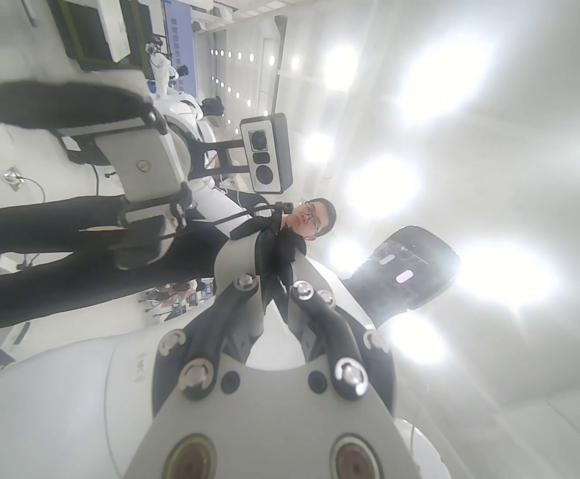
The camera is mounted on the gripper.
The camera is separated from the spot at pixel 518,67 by 2.7 m.
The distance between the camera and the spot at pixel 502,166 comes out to 3.1 m.
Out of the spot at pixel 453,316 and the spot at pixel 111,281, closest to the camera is the spot at pixel 111,281.
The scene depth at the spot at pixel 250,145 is 0.2 m.
